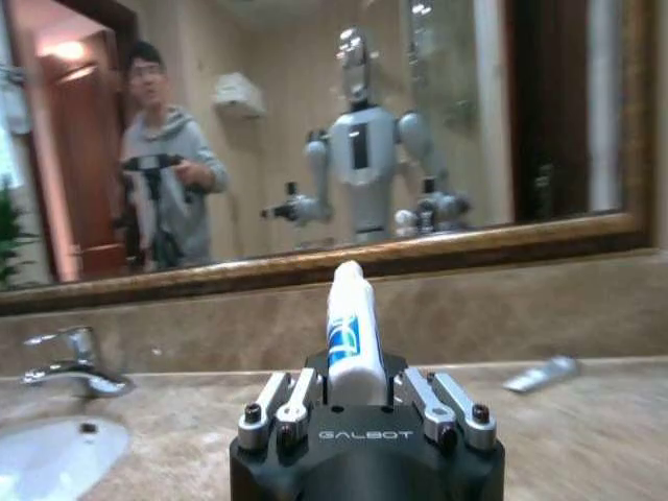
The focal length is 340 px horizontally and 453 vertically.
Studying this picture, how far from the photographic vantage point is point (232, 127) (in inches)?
80.32

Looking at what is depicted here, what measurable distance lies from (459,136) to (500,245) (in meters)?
1.651

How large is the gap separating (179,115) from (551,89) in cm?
143.6

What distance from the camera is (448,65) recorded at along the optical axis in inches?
78.39

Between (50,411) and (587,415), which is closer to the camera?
(587,415)

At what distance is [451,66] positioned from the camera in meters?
1.984

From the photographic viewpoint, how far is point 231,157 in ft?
6.625

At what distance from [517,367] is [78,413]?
84.0cm

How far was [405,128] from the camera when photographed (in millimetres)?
1137

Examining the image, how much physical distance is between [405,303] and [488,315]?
13.0 centimetres

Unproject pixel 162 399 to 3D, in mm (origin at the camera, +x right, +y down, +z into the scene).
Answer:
(-346, 210, 672)

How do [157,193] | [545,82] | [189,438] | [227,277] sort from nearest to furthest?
[189,438]
[227,277]
[545,82]
[157,193]

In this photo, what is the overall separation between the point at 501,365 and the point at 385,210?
70.8 centimetres

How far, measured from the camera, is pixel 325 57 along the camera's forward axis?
2176mm

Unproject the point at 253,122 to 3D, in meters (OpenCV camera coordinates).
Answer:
(-0.554, -0.669, 2.244)

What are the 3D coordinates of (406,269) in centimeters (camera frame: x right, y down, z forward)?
(11.5, 1.5, 56.5)

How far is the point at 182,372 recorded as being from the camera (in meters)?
0.761

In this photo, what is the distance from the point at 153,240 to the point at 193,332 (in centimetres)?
85.4

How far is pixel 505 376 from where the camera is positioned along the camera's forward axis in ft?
1.711

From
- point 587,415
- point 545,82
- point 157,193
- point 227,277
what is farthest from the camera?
point 157,193

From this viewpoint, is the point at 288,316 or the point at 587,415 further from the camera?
the point at 288,316

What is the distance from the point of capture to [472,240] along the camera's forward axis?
521 mm

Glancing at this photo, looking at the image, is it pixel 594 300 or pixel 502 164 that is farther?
pixel 502 164
